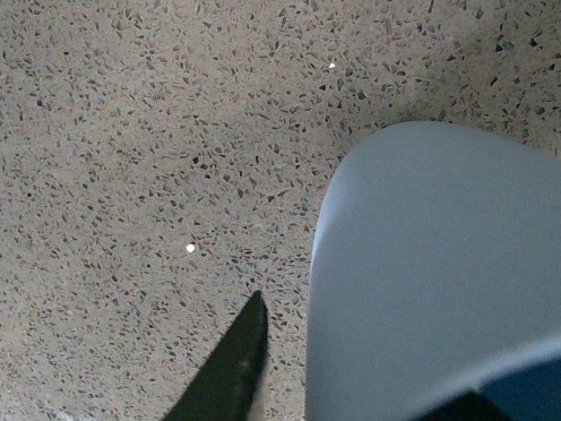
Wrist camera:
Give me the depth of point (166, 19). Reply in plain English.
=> The camera is 168 millimetres from point (166, 19).
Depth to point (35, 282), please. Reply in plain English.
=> Point (35, 282) sits about 205 millimetres away.
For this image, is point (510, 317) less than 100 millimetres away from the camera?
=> Yes
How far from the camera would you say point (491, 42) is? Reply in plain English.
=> Depth: 147 millimetres.
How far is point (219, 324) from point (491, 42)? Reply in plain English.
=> Estimated: 145 millimetres.
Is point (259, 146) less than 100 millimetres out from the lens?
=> No
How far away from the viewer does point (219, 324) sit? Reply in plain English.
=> It's roughly 190 millimetres from the lens.
